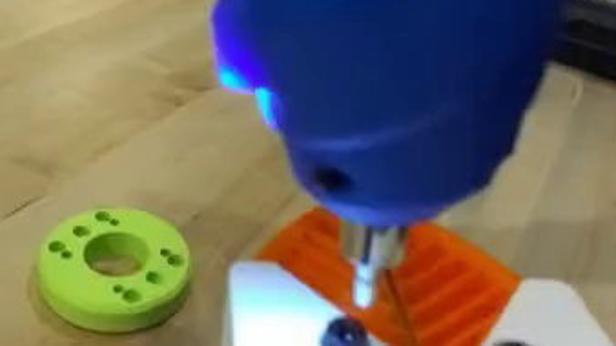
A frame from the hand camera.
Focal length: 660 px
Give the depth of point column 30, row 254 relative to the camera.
Roughly 36.5cm.
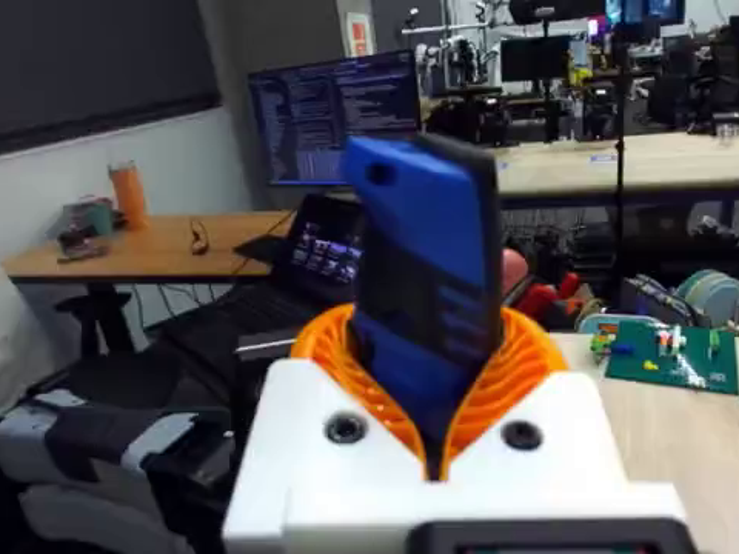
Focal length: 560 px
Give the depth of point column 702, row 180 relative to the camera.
Roughly 212.1cm.
